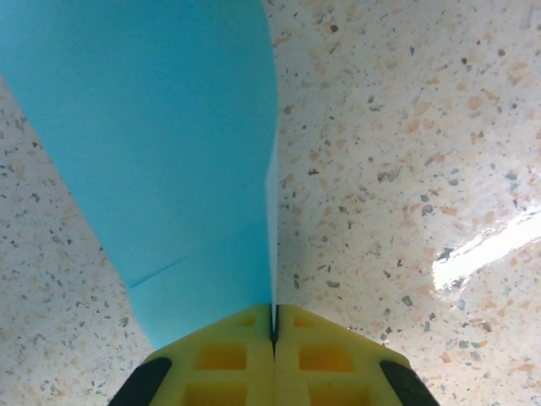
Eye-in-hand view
The distance of the desk at (x=406, y=127) from the spot at pixel (x=156, y=136) is about 7.7 centimetres.
The spot at pixel (x=316, y=216) lies at a distance from the spot at pixel (x=200, y=117) of about 4.8 centimetres.
From where the picture was taken, the desk at (x=406, y=127) is about 9.2 centimetres away.
The distance between the lens and the spot at pixel (x=452, y=260) is 9.5 centimetres.
The z-distance from the camera to the spot at pixel (x=364, y=290) is 10.3 centimetres.
